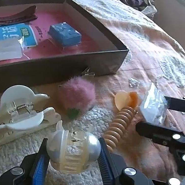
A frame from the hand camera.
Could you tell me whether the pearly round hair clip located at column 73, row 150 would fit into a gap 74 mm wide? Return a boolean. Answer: true
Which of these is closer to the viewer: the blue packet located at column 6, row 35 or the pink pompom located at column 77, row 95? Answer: pink pompom
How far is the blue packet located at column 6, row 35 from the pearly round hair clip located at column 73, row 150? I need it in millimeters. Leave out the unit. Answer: 202
